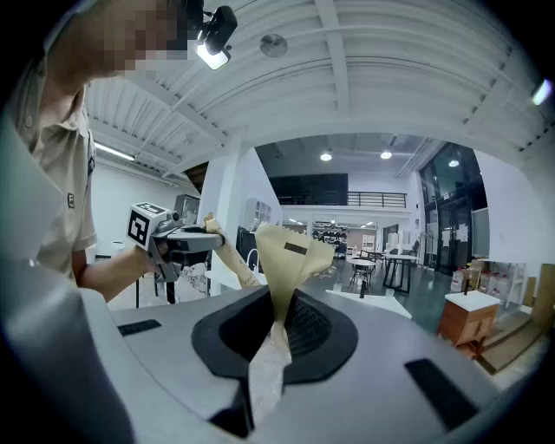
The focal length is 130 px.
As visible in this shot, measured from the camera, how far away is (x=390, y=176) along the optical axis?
5872 millimetres

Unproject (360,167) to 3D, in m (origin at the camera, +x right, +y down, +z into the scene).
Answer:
(4.634, -3.066, 6.571)

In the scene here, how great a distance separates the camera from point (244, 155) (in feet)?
6.148

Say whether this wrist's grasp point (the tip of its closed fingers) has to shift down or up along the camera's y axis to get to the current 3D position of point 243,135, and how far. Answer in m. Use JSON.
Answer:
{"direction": "up", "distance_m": 1.391}

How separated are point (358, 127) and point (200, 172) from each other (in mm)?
3500

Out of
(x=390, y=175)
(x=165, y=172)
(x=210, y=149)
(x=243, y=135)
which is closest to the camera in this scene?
(x=243, y=135)

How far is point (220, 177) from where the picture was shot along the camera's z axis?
224.8cm

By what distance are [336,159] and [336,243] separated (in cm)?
488.8

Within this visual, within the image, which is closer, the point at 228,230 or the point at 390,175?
the point at 228,230

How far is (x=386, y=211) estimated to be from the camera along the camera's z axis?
5.696 metres

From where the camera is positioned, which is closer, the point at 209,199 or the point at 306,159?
the point at 209,199

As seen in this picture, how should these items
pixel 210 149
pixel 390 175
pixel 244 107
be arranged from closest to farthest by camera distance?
pixel 244 107, pixel 210 149, pixel 390 175

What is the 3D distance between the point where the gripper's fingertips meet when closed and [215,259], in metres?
1.813

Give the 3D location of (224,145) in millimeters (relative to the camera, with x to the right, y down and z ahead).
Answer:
(-956, -1299, 1967)

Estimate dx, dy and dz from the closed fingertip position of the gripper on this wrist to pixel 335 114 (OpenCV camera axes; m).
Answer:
(0.676, -1.339, 1.156)

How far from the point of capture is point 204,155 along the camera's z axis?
88.59 inches

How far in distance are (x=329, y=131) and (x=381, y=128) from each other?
0.668 meters

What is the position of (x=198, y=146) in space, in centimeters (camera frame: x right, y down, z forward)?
(-170.7, -154.4, 226.2)

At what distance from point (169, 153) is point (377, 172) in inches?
359.05

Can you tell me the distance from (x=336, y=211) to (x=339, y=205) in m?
0.338

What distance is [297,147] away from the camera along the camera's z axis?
290.04 inches

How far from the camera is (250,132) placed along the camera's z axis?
1770 millimetres

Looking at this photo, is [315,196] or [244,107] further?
[315,196]

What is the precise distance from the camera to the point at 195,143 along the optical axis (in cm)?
216.1

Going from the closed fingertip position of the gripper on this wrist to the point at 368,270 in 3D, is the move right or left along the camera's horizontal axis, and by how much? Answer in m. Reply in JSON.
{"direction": "right", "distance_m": 1.871}

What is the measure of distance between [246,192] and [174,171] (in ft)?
6.960

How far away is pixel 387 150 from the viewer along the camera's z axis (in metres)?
4.992
